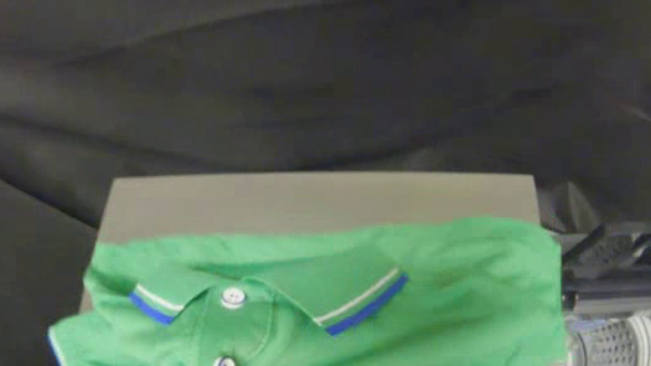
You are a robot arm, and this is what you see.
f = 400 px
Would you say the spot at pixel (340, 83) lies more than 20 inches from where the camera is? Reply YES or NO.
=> YES
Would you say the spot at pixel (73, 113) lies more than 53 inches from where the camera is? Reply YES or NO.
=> NO
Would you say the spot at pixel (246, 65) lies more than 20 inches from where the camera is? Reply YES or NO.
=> YES
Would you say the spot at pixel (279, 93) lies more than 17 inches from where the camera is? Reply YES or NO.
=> YES
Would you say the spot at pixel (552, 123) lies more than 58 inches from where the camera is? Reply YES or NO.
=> NO
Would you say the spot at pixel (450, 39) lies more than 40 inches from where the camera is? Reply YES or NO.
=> NO
